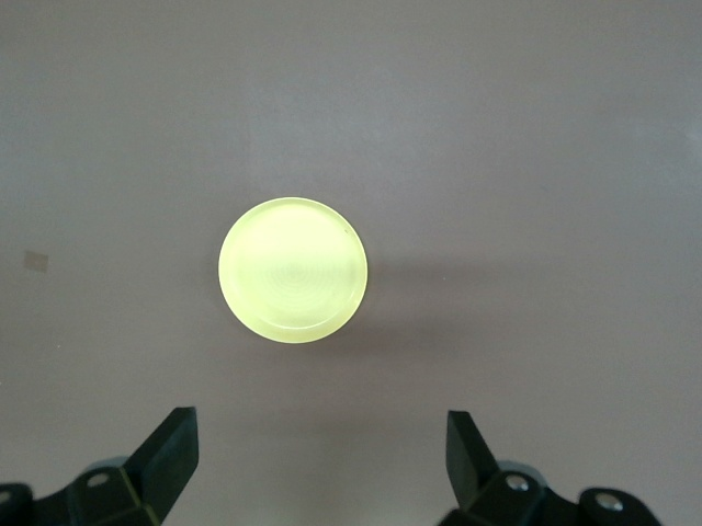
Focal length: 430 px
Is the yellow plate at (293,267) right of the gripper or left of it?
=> left
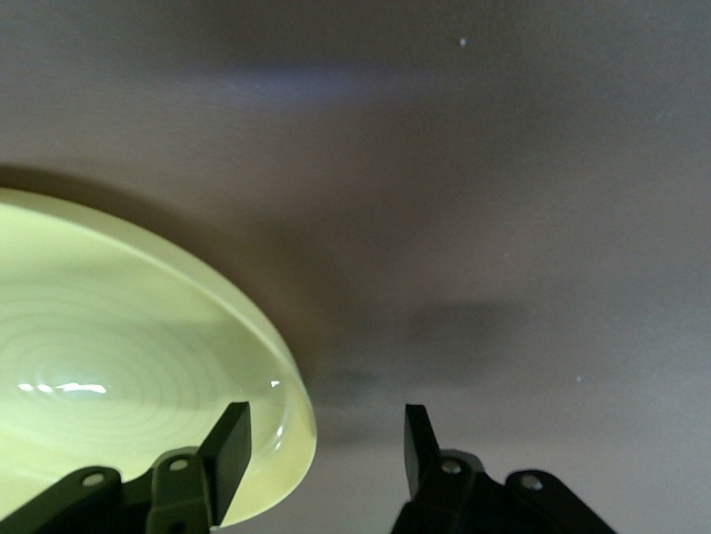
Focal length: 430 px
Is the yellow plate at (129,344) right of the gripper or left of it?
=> left
